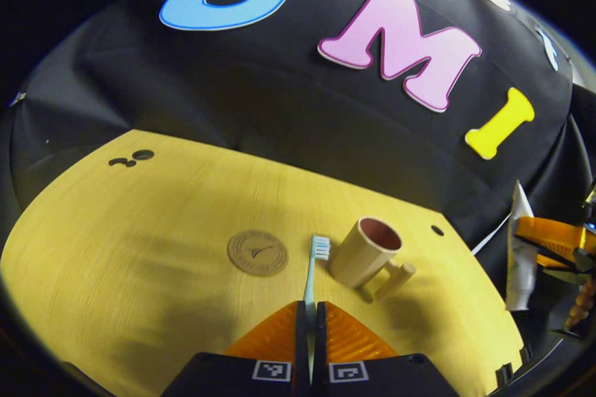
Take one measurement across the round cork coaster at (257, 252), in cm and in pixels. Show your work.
Actual span ~ 9.2 cm
Opposite edges: (227, 248), (288, 257)
Span in pixels = sqrt((288 - 227)**2 + (257 - 248)**2) = 62 px
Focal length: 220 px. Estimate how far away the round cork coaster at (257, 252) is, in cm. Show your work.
Distance = focal length * actual span / span in pixels = 220 * 9.2 / 62 = 32.6 cm
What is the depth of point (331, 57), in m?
0.339
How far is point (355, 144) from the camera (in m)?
0.529
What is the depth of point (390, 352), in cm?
7.5
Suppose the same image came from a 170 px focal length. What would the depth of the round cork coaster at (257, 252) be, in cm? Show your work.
Distance = focal length * actual span / span in pixels = 170 * 9.2 / 62 = 25.2 cm
